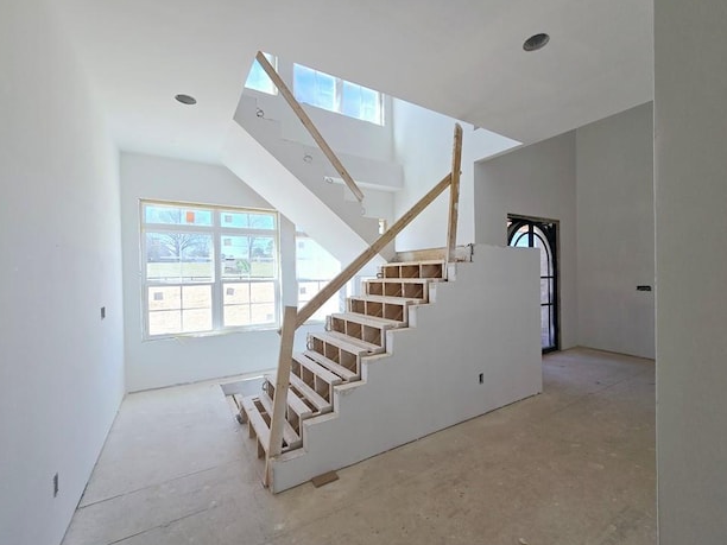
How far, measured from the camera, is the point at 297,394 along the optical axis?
2.88m

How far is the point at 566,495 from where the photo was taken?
2011 millimetres

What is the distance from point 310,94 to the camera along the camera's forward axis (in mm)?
5322

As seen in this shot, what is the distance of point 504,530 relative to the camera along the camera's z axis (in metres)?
1.77

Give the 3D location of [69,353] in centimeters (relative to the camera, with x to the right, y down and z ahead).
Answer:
(-174, 48, 200)

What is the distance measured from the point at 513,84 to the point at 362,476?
3221 millimetres

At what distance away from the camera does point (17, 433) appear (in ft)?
4.45

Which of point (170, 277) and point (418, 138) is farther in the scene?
point (418, 138)

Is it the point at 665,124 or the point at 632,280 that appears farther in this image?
the point at 632,280

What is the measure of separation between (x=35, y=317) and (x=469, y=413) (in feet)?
10.3

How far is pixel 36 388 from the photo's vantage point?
1.55 metres

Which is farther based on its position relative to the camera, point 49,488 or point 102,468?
point 102,468

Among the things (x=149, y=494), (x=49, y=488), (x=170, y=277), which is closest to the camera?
(x=49, y=488)

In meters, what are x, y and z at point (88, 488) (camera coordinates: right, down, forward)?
(-1.80, 1.42, 2.22)

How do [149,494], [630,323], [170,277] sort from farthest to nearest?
[630,323]
[170,277]
[149,494]

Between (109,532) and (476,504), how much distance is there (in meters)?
2.07

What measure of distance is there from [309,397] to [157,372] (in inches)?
104

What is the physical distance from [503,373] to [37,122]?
12.8 feet

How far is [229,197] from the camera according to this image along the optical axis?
15.0 ft

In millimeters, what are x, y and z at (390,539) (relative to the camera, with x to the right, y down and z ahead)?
(141, 1388, 1728)

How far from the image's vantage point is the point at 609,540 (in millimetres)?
1678

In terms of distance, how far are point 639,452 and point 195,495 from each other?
3138mm

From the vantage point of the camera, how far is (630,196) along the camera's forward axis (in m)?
5.15
